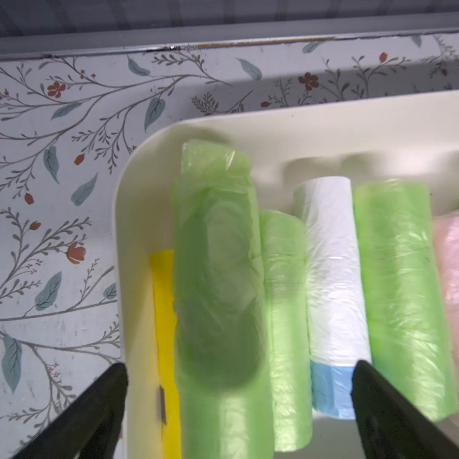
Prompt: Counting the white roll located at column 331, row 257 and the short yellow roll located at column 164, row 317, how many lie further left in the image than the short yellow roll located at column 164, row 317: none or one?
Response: None.

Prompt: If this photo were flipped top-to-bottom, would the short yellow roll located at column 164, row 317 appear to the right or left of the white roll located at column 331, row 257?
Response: Left.

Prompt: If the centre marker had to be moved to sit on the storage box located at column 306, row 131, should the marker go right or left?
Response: Right.

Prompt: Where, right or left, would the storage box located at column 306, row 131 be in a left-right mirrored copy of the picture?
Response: Left.

